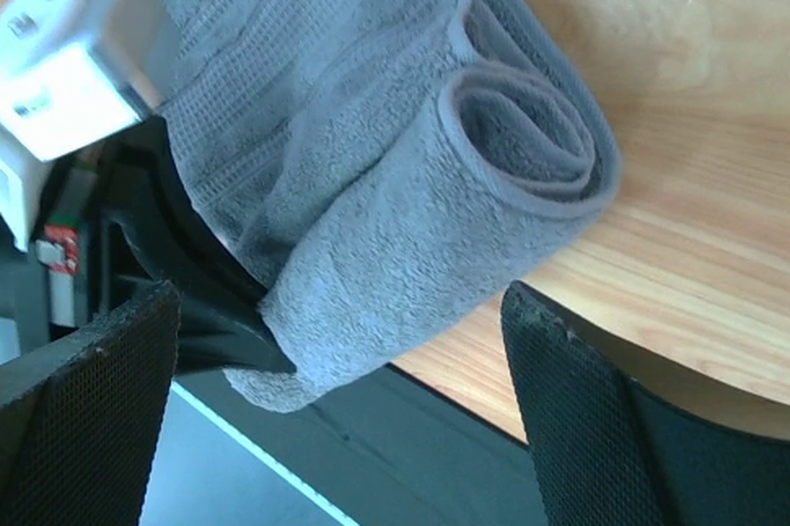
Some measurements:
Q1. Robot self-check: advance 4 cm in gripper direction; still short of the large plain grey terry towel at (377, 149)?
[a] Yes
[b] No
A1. [a]

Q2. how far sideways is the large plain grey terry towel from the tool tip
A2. right: 1.2 cm

